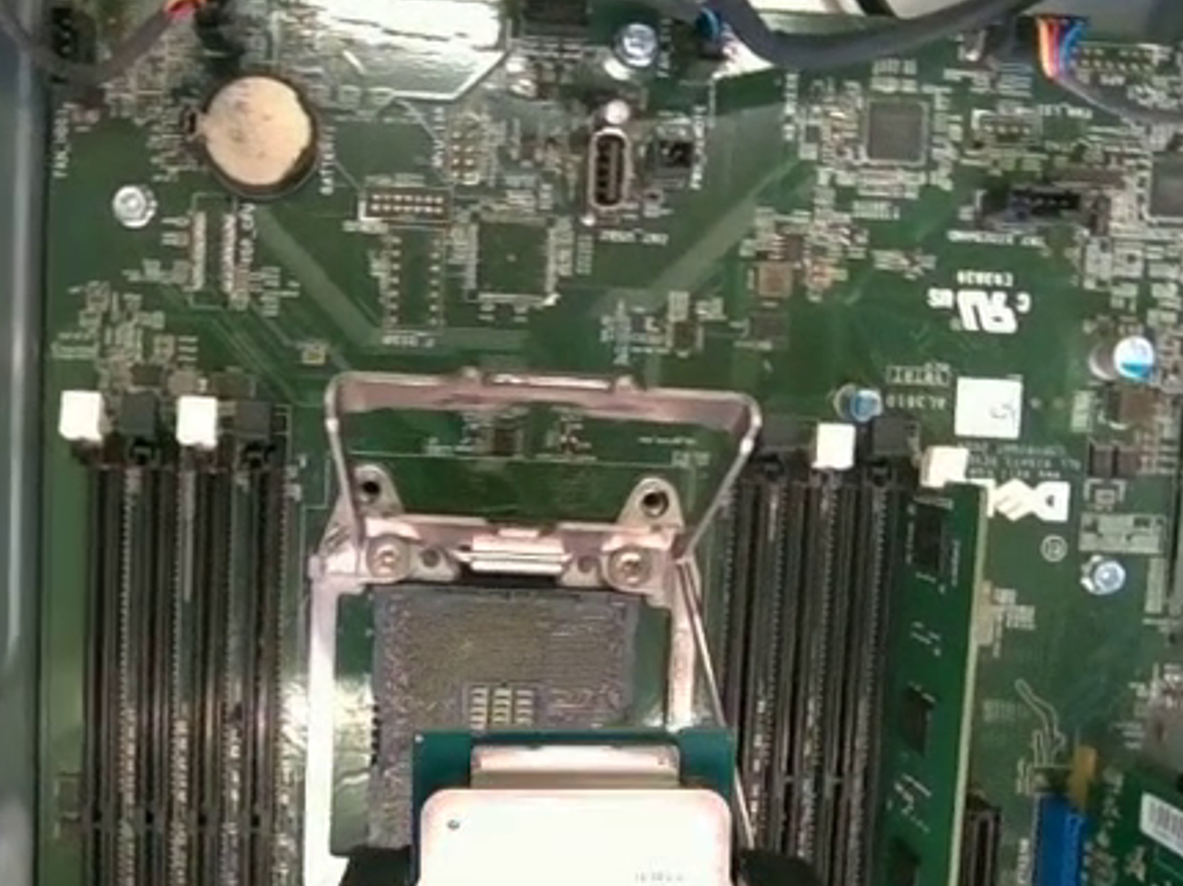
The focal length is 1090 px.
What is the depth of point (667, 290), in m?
0.214
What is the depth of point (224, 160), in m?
0.203
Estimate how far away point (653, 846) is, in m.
0.141
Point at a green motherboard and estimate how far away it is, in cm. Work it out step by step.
Location: (920, 251)
Opposite edges: (45, 490), (1176, 505)
Apparent size = √((1176 - 45)² + (505 - 490)²) = 1131 px
Real size ≈ 22.7 cm
Depth = focal length · real size / apparent size = 1090 · 22.7 / 1131 = 21.9 cm
